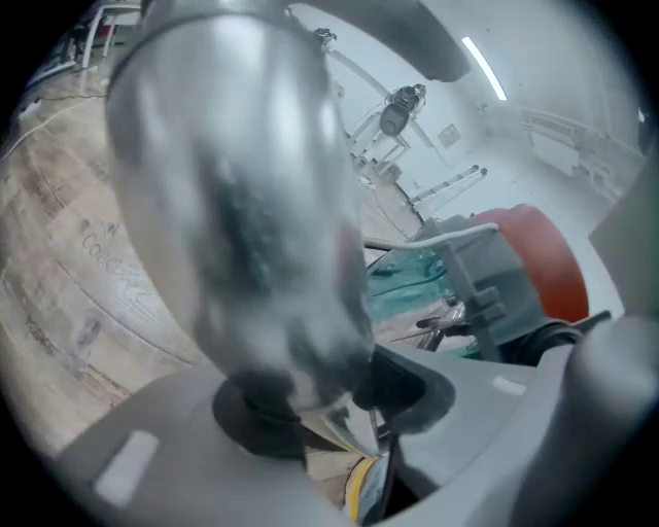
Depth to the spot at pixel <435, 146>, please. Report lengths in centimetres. Roughly 278 cm
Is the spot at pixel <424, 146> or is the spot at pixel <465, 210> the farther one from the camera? The spot at pixel <424, 146>
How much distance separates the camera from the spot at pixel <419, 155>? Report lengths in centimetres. Roughly 303 cm
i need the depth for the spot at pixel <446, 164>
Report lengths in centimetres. Roughly 300 cm
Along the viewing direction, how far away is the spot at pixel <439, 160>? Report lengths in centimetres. Roughly 298 cm
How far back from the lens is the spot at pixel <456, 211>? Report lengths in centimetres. Roughly 256 cm
